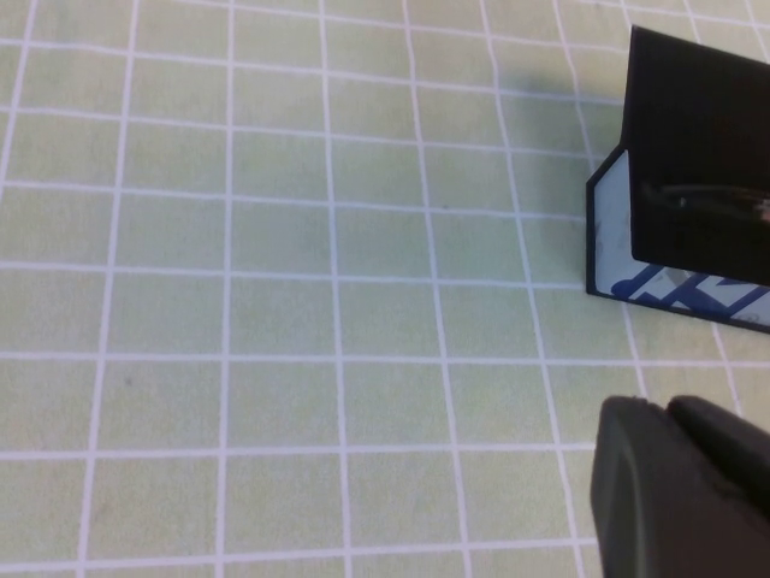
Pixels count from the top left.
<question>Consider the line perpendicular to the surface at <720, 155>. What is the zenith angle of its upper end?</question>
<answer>7°.</answer>
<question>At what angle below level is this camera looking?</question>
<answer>61°.</answer>
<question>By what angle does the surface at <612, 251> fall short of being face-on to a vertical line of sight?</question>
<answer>88°.</answer>
